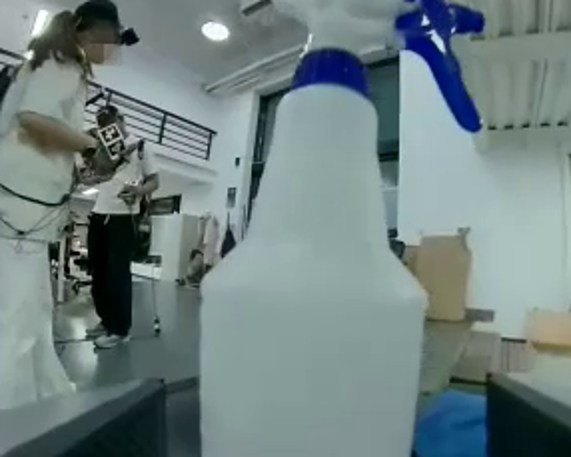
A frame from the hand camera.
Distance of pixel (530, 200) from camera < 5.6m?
Yes.
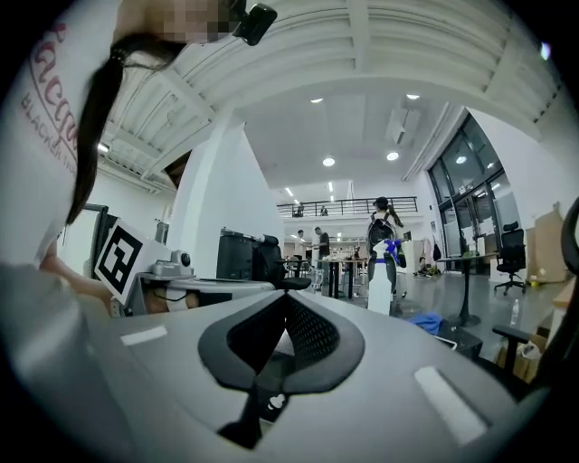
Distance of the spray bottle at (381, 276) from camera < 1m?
Yes.
